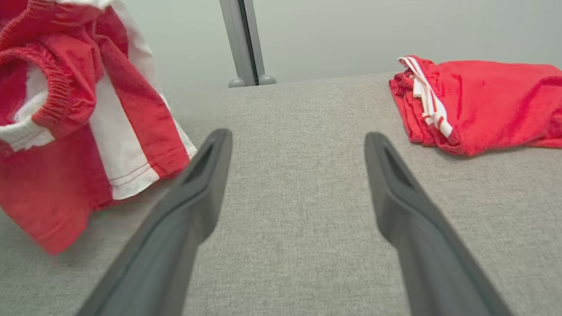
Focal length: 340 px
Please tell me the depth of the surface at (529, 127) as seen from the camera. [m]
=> 0.283 metres
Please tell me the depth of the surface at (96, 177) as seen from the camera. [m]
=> 0.259 metres
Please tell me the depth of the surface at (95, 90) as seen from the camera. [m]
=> 0.220 metres
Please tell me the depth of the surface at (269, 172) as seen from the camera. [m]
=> 0.302 metres
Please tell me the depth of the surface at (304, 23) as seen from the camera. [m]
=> 0.672 metres
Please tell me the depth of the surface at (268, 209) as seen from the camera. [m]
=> 0.270 metres
